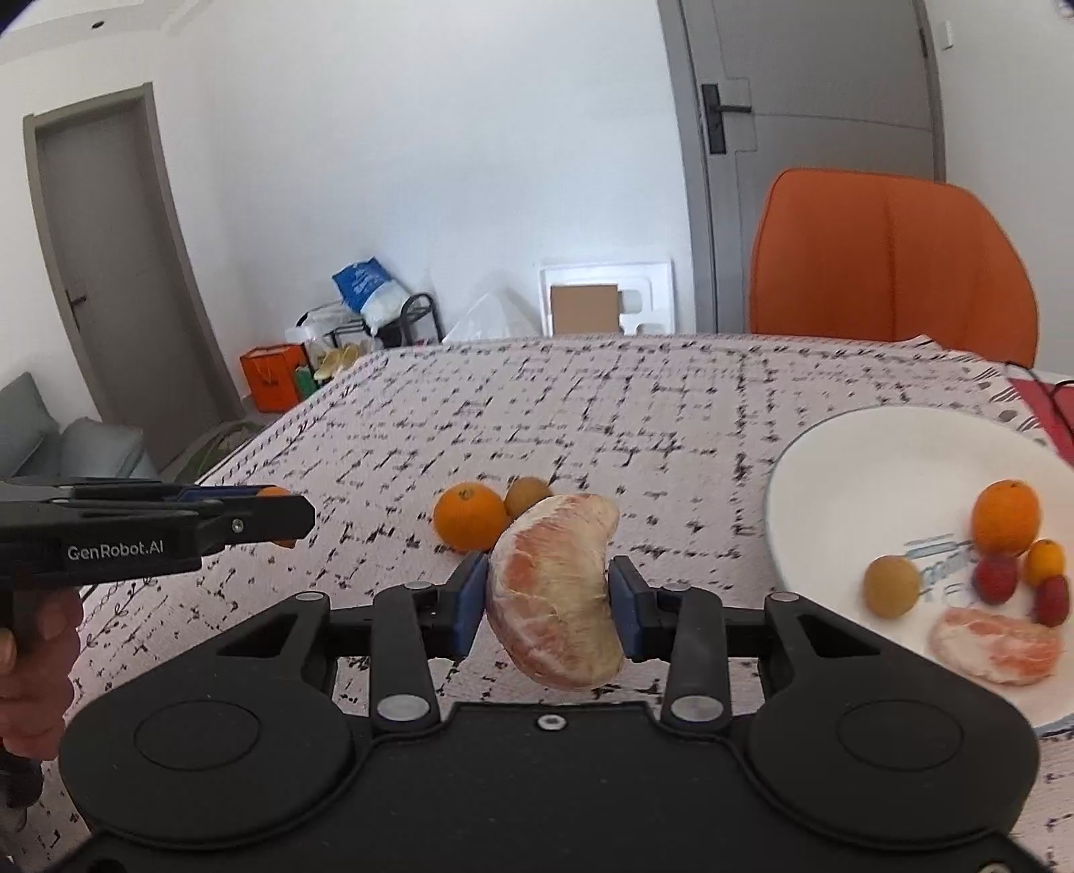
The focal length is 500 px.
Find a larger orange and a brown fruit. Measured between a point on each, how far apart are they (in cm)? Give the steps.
Larger orange: pixel (471, 520), depth ≈ 25.1 cm
Brown fruit: pixel (523, 486), depth ≈ 27.1 cm
Gap in the image plane ≈ 3.0 cm
Depth gap = 27.1 - 25.1 = 2.0 cm
Total distance = √(gap in the image plane² + depth gap²) = √(3.0² + 2.0²) = 3.6 cm
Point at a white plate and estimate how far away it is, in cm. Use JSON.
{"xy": [885, 480], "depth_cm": 23.0}
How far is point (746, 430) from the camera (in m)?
0.313
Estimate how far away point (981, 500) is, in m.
0.180
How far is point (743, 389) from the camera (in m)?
0.353
